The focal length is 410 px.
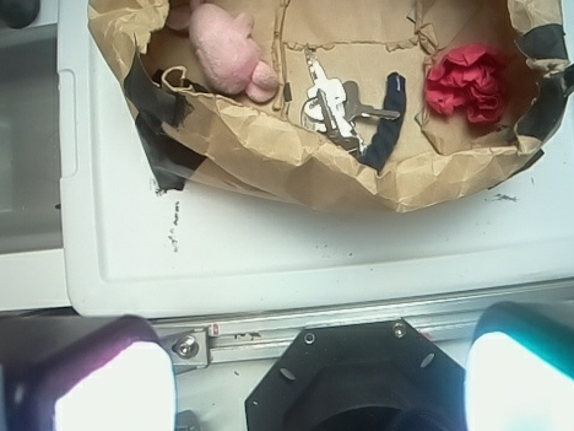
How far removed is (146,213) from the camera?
29.7 cm

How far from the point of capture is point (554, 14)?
0.18m

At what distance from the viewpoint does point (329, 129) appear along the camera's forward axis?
283 millimetres

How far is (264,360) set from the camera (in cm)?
28.6

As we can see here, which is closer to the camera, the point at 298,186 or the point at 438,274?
the point at 298,186

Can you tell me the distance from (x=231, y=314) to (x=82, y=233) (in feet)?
0.41

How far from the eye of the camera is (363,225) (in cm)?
28.2

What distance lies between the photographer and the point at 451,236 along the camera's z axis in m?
0.28

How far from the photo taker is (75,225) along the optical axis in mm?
301

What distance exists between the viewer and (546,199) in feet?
0.89

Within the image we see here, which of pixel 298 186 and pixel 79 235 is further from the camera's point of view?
pixel 79 235

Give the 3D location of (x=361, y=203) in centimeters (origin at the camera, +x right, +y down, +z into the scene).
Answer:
(3.4, -0.6, 18.6)

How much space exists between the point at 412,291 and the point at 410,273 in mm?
13

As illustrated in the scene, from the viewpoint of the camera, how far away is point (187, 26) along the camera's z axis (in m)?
0.29

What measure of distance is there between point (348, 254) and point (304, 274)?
0.111 feet

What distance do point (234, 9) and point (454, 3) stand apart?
164 millimetres

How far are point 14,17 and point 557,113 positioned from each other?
39.5 cm

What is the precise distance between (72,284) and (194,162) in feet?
0.48

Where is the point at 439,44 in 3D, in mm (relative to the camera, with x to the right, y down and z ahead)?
(111, -124, 281)

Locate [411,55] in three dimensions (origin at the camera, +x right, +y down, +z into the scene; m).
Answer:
(0.091, -0.117, 0.285)

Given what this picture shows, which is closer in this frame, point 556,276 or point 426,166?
point 426,166
